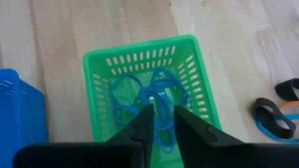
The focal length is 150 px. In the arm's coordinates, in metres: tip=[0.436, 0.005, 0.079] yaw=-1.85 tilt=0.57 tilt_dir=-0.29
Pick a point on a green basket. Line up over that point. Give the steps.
Green basket: at (97, 91)
Spot straight below the gripper: (158, 112)
Error right in the image ≈ -0.063 m
Error up in the image ≈ 0.018 m
Image right, in the arm's axes = (cos(yaw), sin(yaw)) = (cos(-1.85), sin(-1.85)) = (-0.276, -0.961)
Image up, in the arm's axes = (-sin(yaw), cos(yaw)) = (0.961, -0.276)
Move = error right × image right + error up × image up = -0.063 × (-0.276, -0.961) + 0.018 × (0.961, -0.276) = (0.035, 0.056) m
Target = tip + move = (0.436, 0.005) + (0.035, 0.056) = (0.471, 0.061) m
Distance to move = √(0.035² + 0.056²) = 0.066 m
Lined up already (within 0.02 m)? 0.066 ≥ 0.02, so no
